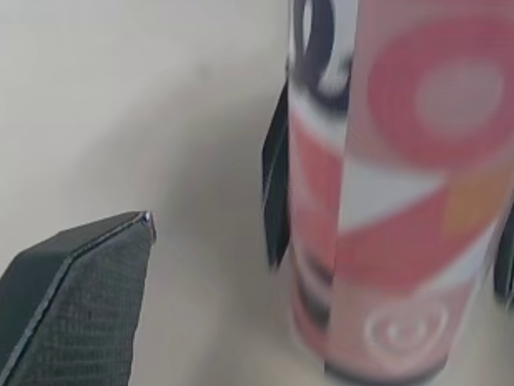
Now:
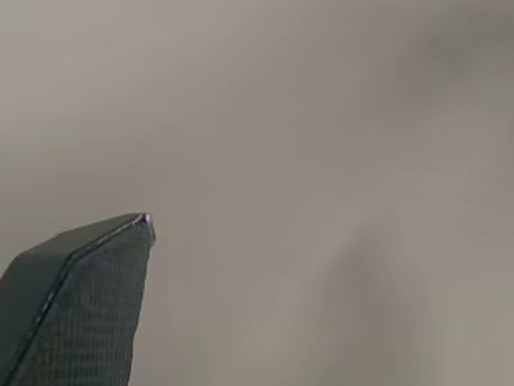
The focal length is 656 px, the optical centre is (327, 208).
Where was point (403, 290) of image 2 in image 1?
[230, 369]
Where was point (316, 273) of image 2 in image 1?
[159, 381]
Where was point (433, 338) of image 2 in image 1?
out of view
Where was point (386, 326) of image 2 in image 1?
out of view
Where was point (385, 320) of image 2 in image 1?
out of view
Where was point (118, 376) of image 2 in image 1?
on the gripper
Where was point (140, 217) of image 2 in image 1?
on the gripper
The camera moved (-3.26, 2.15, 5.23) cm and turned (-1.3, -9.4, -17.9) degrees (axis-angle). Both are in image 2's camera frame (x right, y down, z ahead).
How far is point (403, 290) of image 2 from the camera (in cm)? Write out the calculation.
Same point in image 1: (230, 369)
Lens distortion: small
Without the rotation = (230, 369) rotated by (1.3, 9.4, 17.9) degrees = (295, 331)
Parallax in x = 295 - 403 = -108 px
Pixels from centre = 295 - 327 = -32 px
Depth = (focal length * move right - pixels from centre * move ahead) / parallax = (656 * (-3.26) - (-32) * 5.23) / (-108) = (-2138.56 - (-167.36)) / (-108) = -1971.2 / (-108) = 18.3 cm
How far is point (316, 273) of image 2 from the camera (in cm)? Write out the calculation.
Same point in image 1: (159, 381)
Lens distortion: small
Without the rotation = (159, 381) rotated by (1.3, 9.4, 17.9) degrees = (228, 319)
Parallax in x = 228 - 316 = -88 px
Pixels from centre = 228 - 327 = -99 px
Depth = (focal length * move right - pixels from centre * move ahead) / parallax = (656 * (-3.26) - (-99) * 5.23) / (-88) = (-2138.56 - (-517.77)) / (-88) = -1620.79 / (-88) = 18.4 cm
